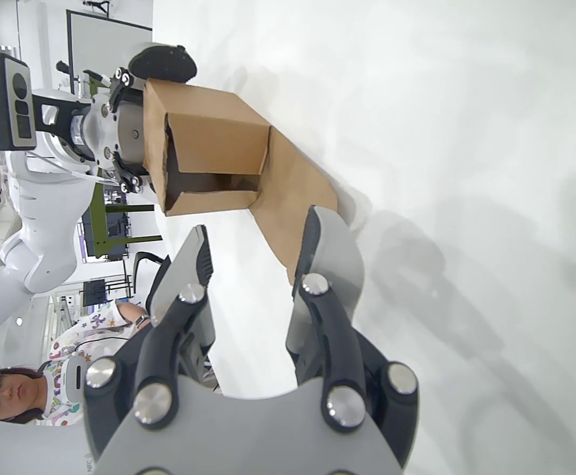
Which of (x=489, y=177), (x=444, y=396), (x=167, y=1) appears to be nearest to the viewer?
(x=489, y=177)

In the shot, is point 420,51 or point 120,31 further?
point 120,31

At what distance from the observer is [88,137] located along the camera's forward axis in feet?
0.700

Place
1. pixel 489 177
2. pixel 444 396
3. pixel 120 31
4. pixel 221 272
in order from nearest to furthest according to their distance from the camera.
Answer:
pixel 489 177
pixel 444 396
pixel 221 272
pixel 120 31

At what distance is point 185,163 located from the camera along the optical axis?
16.7 cm

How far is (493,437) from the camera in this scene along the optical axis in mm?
97

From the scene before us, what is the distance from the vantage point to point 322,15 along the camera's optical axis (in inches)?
5.30

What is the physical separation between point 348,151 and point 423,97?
1.66 inches

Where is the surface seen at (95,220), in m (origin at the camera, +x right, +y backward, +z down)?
(-0.730, -0.886, -0.065)

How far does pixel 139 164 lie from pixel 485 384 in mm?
275

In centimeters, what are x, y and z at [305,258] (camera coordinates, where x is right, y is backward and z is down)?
(0.6, -9.6, 0.7)

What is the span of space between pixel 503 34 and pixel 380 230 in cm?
8.3

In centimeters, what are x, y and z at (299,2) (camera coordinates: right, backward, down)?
(0.8, -14.7, -14.6)

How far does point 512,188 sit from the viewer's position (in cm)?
8.4

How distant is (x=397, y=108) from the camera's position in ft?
0.365

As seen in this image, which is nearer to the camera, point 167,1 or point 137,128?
point 137,128

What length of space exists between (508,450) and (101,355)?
1.115 m

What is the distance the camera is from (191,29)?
29.7 centimetres

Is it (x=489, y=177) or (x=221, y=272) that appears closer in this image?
(x=489, y=177)

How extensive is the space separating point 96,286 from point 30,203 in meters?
5.645

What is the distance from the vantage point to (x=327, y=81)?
140 mm

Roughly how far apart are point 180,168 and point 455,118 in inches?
6.06

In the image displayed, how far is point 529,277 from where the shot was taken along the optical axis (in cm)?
8.4
